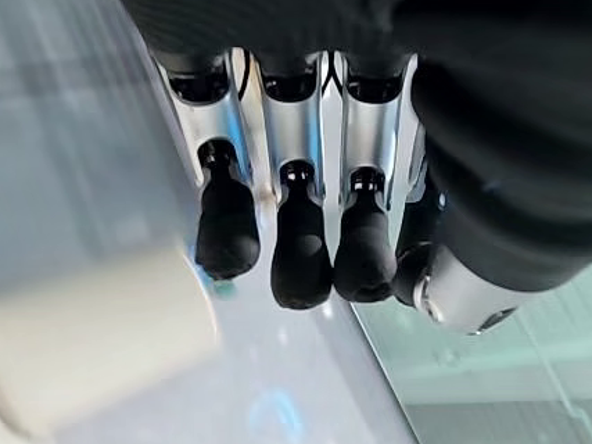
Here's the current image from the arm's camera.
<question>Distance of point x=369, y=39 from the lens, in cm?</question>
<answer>6.8 centimetres</answer>
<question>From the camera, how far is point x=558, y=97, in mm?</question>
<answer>49 millimetres</answer>
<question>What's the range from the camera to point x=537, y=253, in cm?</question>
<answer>6.6 centimetres</answer>
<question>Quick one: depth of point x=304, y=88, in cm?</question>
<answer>11.2 centimetres</answer>
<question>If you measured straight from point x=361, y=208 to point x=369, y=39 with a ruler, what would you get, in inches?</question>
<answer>2.7 inches</answer>
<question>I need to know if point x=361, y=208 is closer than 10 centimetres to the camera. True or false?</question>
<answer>false</answer>
